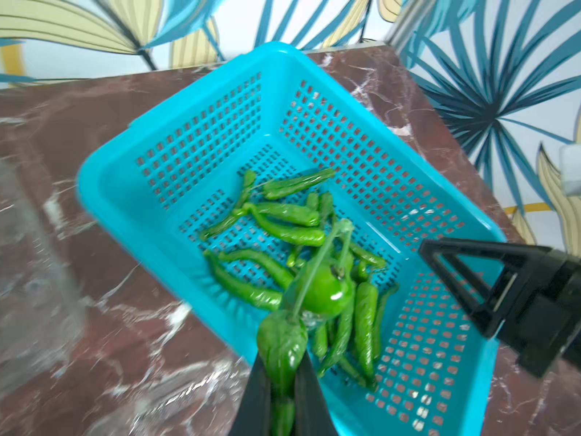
Q1. Which object, the spot at 539,352 or the spot at 478,358, has more distance to the camera?
A1. the spot at 478,358

Q2. camera to the spot at 200,102 distance pls
Answer in centimeters.
A2. 22.8 cm

Q3. I want to know how far the spot at 405,108 is from the camera. Answer in centimeters.
A3. 49.6 cm

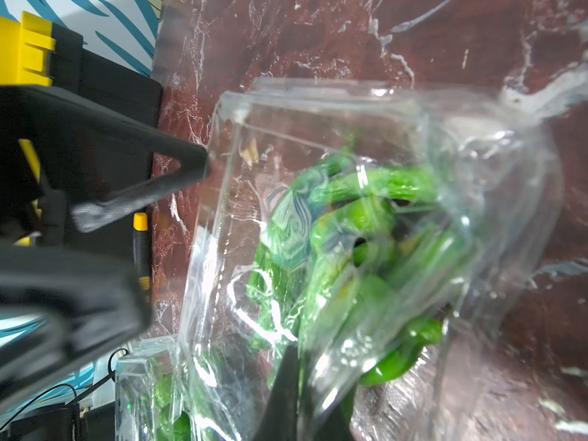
Q4. Which object, the spot at 102,416 or the spot at 223,25, has more distance to the camera?
A4. the spot at 102,416

Q5. camera to the spot at 29,93 distance pls
Answer in centimeters.
A5. 11.1 cm

Q6. I want to know how far the spot at 566,372 is from the camera. Answer in centimeters.
A6. 8.8 cm

